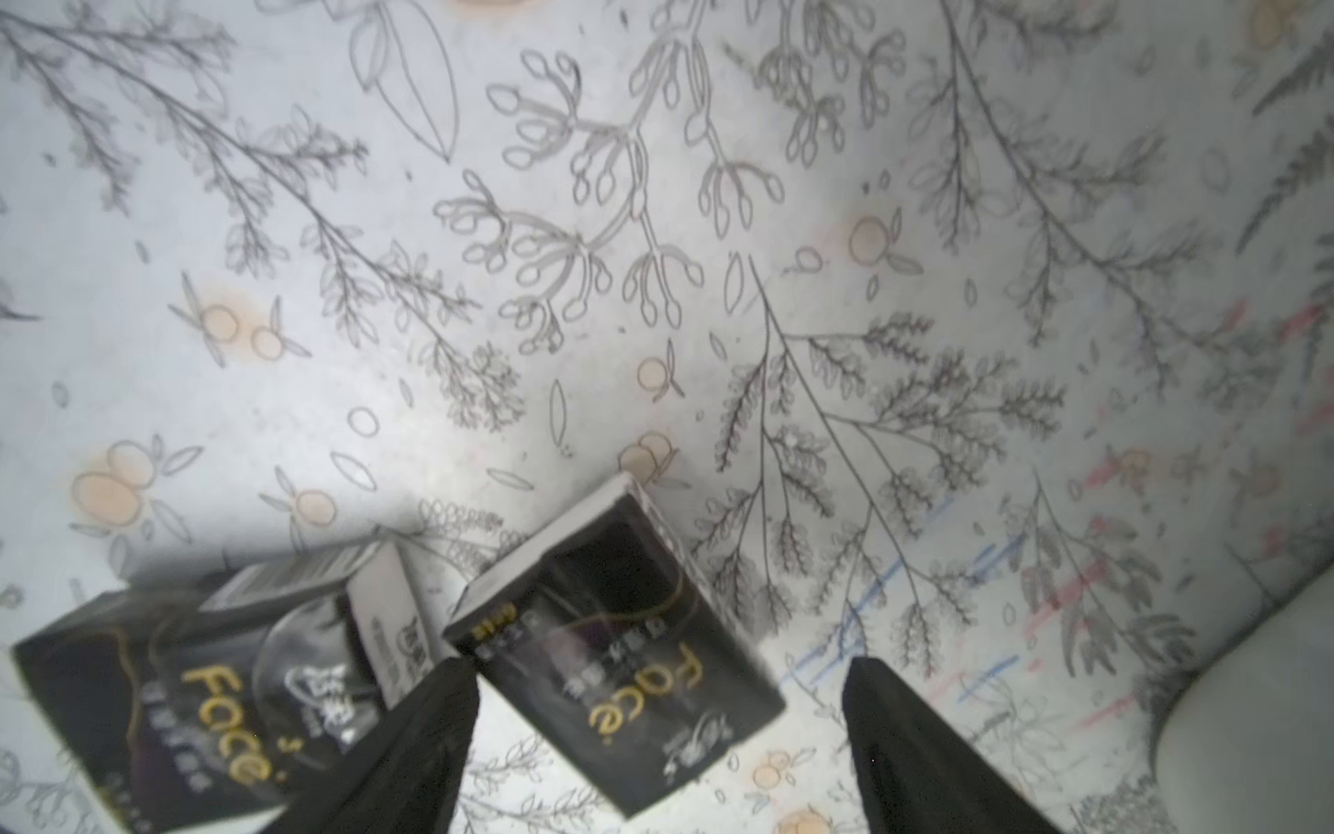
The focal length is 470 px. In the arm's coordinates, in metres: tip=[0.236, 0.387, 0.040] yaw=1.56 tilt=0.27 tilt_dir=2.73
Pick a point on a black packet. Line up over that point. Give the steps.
Black packet: at (590, 630)
Where the gripper would land: (662, 673)
Offset right in the picture ≈ -0.015 m
Offset up in the picture ≈ 0.011 m
Picture right, in the arm's axes = (cos(yaw), sin(yaw)) = (cos(1.56), sin(1.56)) = (0.011, 1.000)
Picture up, in the arm's axes = (-sin(yaw), cos(yaw)) = (-1.000, 0.011)
Move = offset right × picture right + offset up × picture up = -0.015 × (0.011, 1.000) + 0.011 × (-1.000, 0.011) = (-0.011, -0.015) m
New position = tip + move = (0.236, 0.387) + (-0.011, -0.015) = (0.225, 0.372) m
Distance to move = √((-0.011)² + (-0.015)²) = 0.019 m
Lined up before the move (within 0.02 m)? 0.019 < 0.02, so yes
